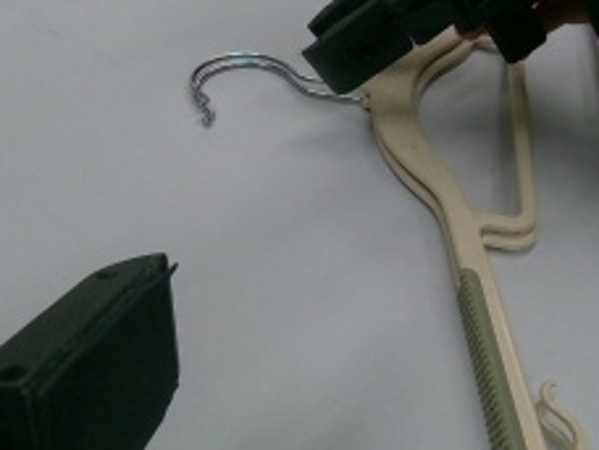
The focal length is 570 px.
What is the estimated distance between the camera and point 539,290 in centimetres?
19.4

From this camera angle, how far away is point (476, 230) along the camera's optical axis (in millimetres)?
203

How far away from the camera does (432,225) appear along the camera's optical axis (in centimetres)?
21.5

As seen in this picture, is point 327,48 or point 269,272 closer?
point 269,272

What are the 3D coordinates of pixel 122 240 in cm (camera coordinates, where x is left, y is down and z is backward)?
(6.1, 0.6, -20.6)

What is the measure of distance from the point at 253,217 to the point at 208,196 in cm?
2.0

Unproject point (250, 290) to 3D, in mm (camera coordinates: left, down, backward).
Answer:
(16, 22, -192)

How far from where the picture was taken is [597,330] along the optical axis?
183mm

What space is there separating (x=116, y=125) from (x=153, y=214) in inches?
2.22

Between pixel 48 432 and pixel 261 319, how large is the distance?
0.12 m

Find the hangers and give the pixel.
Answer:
[487,311]

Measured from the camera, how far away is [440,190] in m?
0.22

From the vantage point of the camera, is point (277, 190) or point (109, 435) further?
point (277, 190)

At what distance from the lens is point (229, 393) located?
6.56 inches

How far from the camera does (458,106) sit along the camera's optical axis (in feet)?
0.88

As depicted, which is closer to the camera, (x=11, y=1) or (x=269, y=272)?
(x=269, y=272)

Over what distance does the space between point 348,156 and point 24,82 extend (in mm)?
147

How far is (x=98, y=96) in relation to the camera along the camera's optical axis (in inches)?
10.36
